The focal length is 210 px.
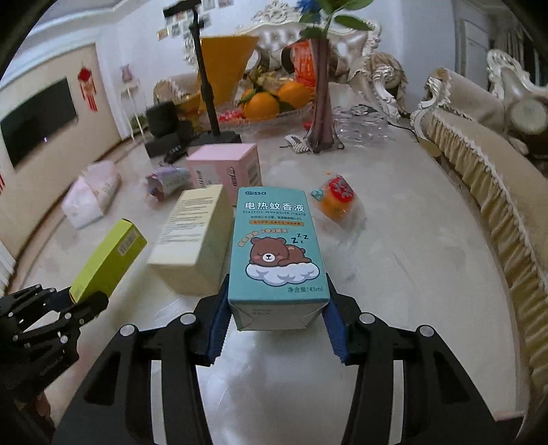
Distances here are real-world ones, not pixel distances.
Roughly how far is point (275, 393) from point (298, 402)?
1.6 cm

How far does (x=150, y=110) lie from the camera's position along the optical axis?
373 mm

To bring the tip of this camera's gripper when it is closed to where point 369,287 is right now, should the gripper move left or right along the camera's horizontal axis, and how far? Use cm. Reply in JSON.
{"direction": "right", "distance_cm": 7.5}

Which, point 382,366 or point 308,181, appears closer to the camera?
point 382,366

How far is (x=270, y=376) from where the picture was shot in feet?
0.380

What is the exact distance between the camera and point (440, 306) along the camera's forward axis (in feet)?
0.423

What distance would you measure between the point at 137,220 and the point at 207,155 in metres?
0.146

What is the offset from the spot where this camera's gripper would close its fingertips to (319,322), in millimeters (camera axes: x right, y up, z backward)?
(30, -35, -13)

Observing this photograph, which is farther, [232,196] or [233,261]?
[232,196]

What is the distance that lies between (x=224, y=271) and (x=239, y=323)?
0.083 meters

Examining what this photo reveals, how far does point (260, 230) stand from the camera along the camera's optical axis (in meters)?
0.114

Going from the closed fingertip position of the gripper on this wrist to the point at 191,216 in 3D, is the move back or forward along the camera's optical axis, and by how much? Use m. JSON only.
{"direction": "forward", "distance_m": 0.040}

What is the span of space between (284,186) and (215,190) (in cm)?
10.5

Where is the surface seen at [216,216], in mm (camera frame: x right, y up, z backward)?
(-53, 7, -179)

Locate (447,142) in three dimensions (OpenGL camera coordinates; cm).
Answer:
(74.8, 36.4, -63.8)

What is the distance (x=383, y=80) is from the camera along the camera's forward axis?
854 mm

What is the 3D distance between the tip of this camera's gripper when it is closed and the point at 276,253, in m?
0.034

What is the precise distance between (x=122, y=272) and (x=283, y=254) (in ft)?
0.505

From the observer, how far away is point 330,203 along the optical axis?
190mm

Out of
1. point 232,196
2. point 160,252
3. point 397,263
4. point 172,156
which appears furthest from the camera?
point 172,156

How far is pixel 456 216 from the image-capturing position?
0.197 m

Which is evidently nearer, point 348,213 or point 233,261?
point 233,261

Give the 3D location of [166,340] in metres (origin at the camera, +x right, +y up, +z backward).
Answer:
(-0.040, -0.042, -0.060)

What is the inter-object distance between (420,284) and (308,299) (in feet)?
0.421

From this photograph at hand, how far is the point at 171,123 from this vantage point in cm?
40.9

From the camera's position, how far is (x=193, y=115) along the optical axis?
0.474 m

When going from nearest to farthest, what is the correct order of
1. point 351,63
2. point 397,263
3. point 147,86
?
point 397,263 < point 351,63 < point 147,86
